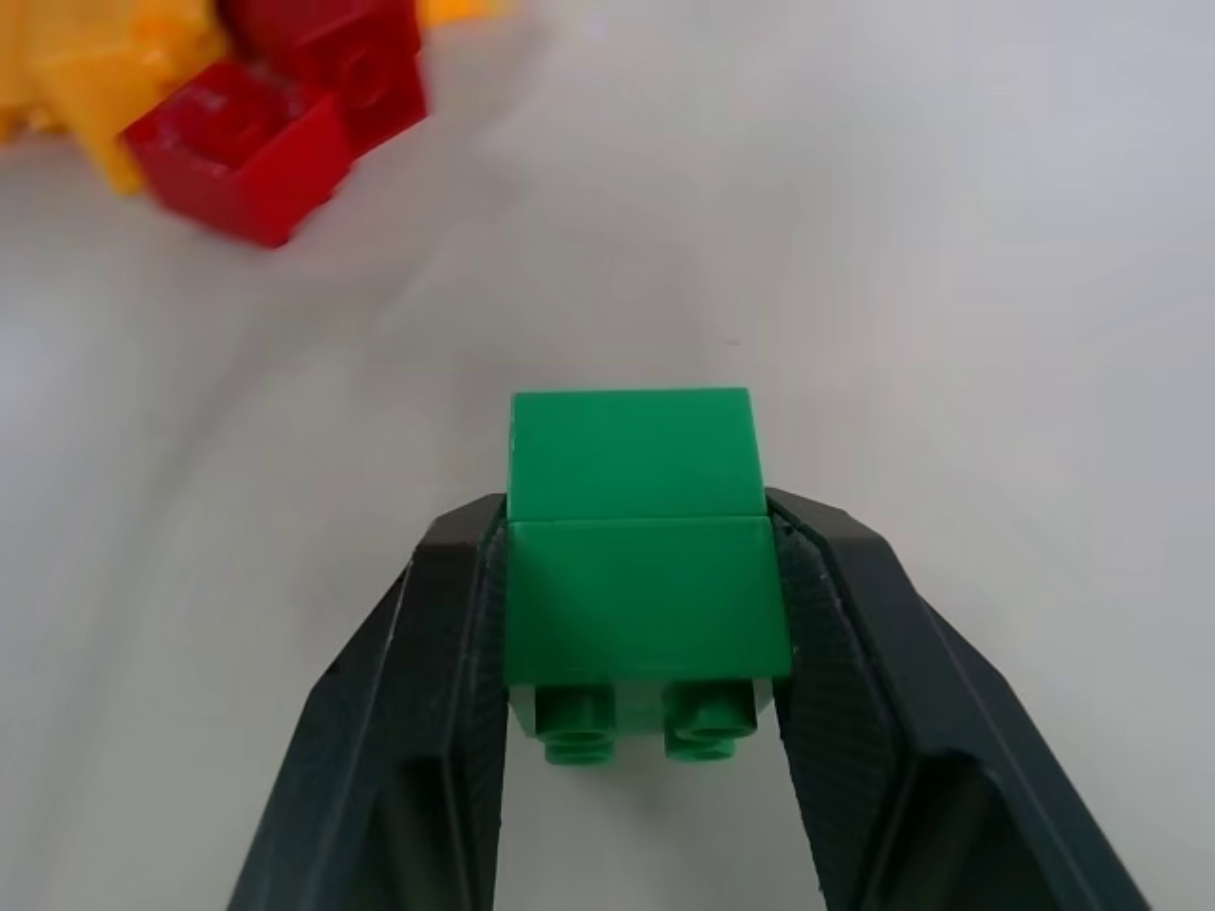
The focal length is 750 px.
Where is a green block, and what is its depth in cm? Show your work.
Location: (638, 558)
Endpoints: (642, 389), (650, 730)
Size in the image = sqrt((650 - 642)^2 + (730 - 389)^2) = 341 px
True size: about 4.2 cm
Depth = focal length * true size / size in the image = 750 * 4.2 / 341 = 9.2 cm
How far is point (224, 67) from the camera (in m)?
0.16
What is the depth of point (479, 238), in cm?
16.6
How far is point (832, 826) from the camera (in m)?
0.07
